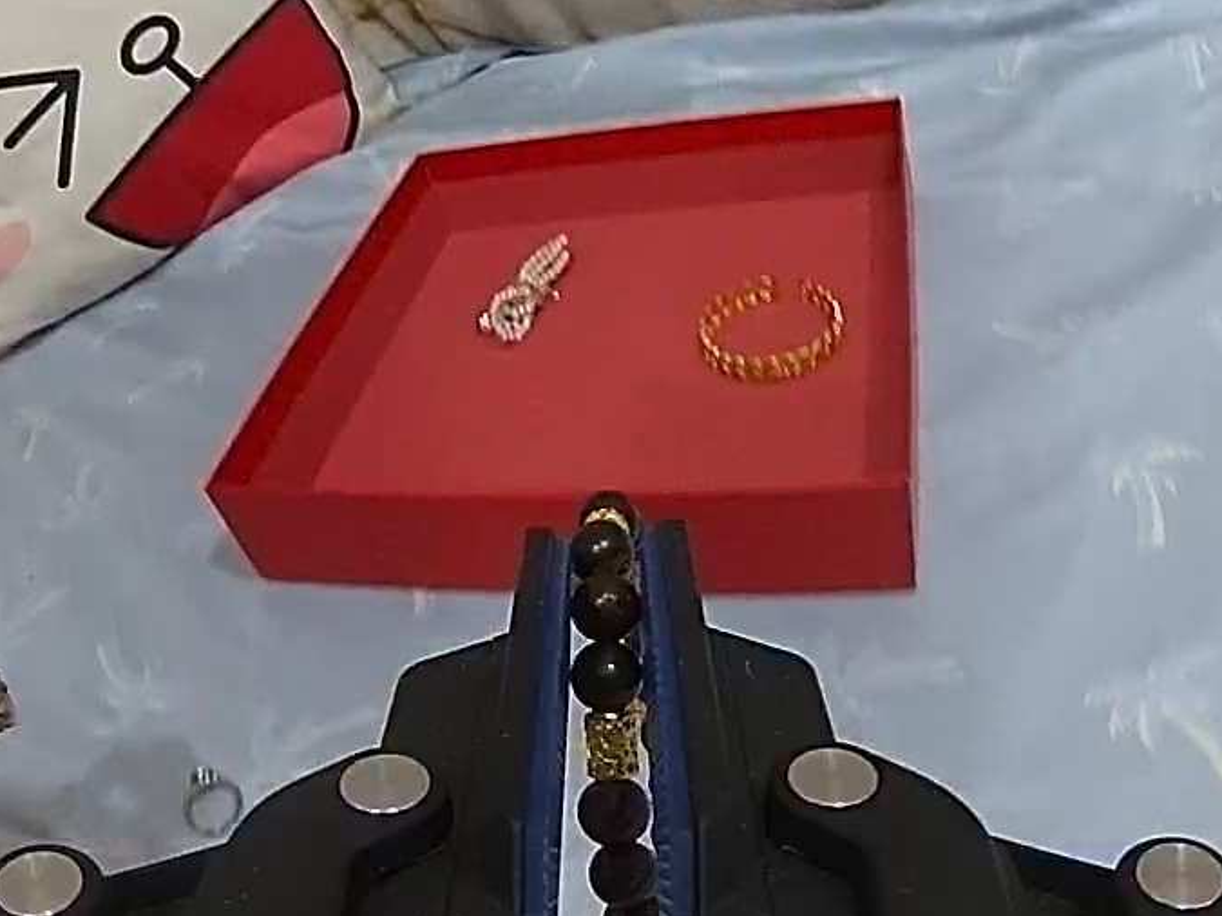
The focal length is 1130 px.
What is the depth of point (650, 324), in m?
0.478
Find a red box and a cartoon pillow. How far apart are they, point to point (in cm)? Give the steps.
Red box: at (404, 440), depth ≈ 45.3 cm
Cartoon pillow: at (53, 38), depth ≈ 57.5 cm
Gap across the image ≈ 31.1 cm
Depth gap = 57.5 - 45.3 = 12.2 cm
Distance = sqrt(gap across the image^2 + depth gap^2) = sqrt(31.1^2 + 12.2^2) = 33.4 cm
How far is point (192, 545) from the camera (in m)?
0.425
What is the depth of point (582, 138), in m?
0.538
